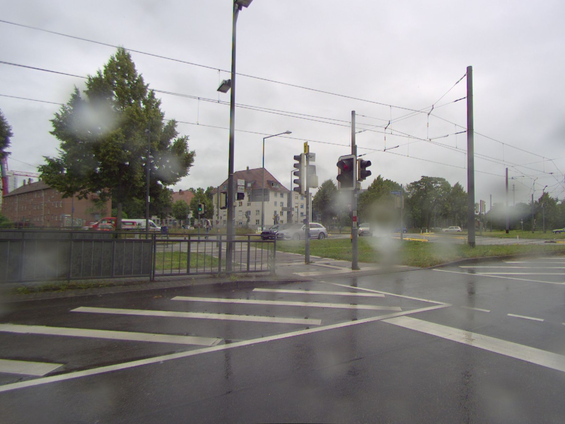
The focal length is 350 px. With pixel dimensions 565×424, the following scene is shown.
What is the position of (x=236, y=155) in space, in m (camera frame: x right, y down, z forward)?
(-2.38, -2.82, 18.37)

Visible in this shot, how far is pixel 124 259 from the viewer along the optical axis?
693 centimetres

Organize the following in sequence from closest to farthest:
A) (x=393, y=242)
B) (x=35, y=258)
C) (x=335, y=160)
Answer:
(x=35, y=258), (x=335, y=160), (x=393, y=242)

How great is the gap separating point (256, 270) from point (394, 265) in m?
4.15

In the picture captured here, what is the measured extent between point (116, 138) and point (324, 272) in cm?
2064

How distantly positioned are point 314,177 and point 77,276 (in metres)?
8.01

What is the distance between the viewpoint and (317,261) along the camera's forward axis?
1149 cm

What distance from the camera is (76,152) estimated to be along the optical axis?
27911mm

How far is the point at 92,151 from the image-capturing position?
26545 mm

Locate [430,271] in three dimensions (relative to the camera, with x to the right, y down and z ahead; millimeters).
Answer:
(4594, 1771, 10519)

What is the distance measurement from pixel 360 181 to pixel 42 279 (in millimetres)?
7701

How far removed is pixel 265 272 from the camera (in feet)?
28.0

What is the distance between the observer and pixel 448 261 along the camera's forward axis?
35.4 ft

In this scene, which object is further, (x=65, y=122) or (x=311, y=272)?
(x=65, y=122)

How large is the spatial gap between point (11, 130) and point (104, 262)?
2647cm

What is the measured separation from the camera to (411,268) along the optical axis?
9775 millimetres

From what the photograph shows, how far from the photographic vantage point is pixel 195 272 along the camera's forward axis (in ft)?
25.9

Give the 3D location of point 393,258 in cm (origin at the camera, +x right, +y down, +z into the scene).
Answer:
(375, 149, 1153)

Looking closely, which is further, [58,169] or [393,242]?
[58,169]

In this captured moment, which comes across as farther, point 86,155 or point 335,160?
point 86,155

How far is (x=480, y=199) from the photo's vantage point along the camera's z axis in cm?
3495

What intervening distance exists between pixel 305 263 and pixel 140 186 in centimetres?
2238

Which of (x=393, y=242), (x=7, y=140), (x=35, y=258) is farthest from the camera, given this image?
(x=7, y=140)
